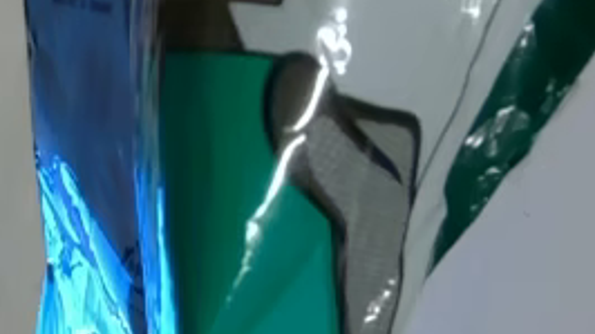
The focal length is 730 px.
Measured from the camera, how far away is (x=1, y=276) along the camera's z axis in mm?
255

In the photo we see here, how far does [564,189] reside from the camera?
24.2 cm

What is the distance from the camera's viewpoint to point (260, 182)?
61 millimetres

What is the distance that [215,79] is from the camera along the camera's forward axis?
5.9cm

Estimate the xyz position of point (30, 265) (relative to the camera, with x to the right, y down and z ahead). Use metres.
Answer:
(-0.097, 0.036, 0.254)

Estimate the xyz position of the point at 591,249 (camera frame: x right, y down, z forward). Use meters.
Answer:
(0.092, 0.026, 0.247)

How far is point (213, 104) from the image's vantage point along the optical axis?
6.0 cm

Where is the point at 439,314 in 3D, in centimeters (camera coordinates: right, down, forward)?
(4.6, 4.9, 25.1)

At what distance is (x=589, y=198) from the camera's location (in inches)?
9.57

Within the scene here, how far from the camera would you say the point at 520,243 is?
24.6 centimetres

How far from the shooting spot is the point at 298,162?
0.201 ft

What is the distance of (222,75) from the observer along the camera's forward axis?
5.9 centimetres
